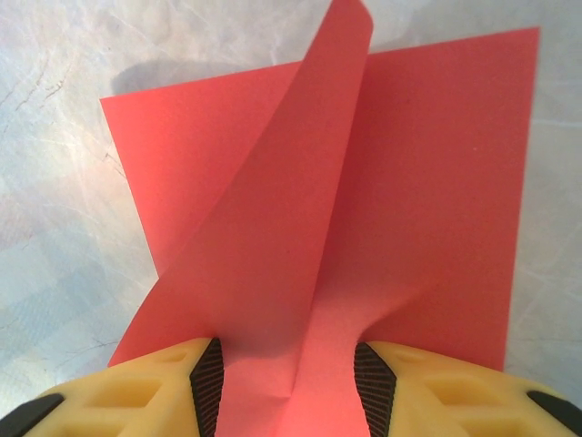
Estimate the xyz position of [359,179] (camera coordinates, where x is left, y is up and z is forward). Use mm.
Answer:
(-15, 8, 72)

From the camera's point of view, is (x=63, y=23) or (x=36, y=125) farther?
(x=36, y=125)

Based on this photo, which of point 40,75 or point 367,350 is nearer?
point 367,350

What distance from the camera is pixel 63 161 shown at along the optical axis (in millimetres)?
117

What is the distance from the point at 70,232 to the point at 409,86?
127 millimetres

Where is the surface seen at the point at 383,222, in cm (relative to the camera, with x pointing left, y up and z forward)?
(-2.0, -0.1, 7.3)

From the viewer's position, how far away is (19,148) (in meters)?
0.126

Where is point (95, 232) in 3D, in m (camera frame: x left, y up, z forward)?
(0.067, -0.004, 0.125)

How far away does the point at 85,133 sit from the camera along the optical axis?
0.107m

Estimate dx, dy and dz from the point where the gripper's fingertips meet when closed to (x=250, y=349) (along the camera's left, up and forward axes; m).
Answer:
(0.012, -0.001, 0.007)

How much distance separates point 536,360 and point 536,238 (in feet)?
0.088

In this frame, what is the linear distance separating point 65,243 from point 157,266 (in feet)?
0.167

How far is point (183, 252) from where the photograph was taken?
0.323ft

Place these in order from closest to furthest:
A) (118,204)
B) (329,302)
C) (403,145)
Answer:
(403,145), (329,302), (118,204)

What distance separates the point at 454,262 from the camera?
70 millimetres

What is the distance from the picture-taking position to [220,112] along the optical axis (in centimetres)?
8.1

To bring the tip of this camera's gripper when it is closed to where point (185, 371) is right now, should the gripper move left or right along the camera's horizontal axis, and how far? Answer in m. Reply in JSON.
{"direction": "left", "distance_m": 0.022}

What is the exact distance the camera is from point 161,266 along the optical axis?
11.2 cm

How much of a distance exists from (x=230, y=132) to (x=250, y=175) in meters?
0.011

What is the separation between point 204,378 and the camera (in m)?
0.077

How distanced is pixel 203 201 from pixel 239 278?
0.022m

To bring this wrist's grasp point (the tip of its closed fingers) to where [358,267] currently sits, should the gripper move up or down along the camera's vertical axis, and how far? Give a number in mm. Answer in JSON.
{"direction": "up", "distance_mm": 25}

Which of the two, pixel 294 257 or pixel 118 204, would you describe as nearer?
pixel 294 257

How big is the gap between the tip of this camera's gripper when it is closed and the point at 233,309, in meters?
0.019

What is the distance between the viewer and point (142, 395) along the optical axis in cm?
7.1

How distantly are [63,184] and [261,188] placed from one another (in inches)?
3.23

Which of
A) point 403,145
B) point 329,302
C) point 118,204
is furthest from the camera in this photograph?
point 118,204
